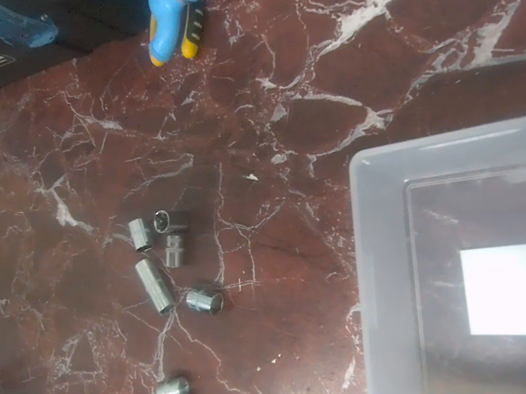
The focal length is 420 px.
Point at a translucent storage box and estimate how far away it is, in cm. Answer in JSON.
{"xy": [514, 338], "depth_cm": 23.1}
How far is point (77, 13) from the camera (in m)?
0.347
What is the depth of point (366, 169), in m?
0.212
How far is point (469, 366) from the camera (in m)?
0.243
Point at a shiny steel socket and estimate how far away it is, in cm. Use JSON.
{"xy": [139, 229], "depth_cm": 37.8}
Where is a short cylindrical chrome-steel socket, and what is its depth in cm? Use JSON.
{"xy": [147, 273], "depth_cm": 37.1}
